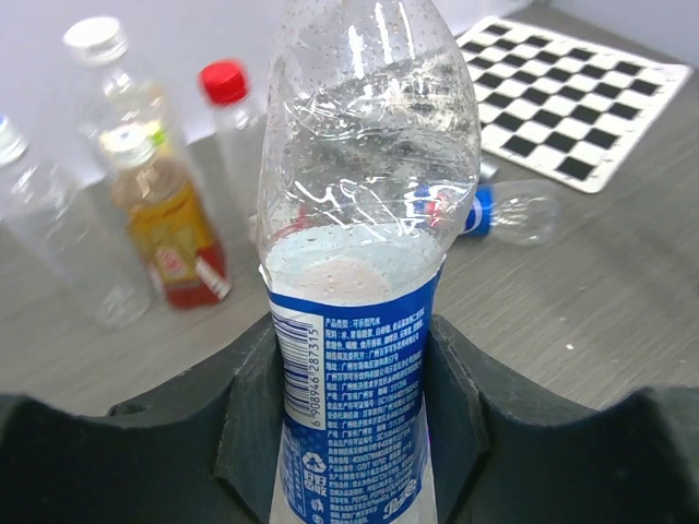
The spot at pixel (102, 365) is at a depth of 44.0 centimetres.
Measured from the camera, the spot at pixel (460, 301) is 44.9 centimetres away.
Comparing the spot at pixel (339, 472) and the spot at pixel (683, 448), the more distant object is the spot at pixel (339, 472).
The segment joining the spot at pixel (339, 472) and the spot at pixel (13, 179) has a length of 33.2 centimetres.
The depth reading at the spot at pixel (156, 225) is 37.8 centimetres.
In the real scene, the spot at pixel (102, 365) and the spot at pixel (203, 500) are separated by 43.0 centimetres, point to point.
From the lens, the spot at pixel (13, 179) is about 33.4 centimetres away.
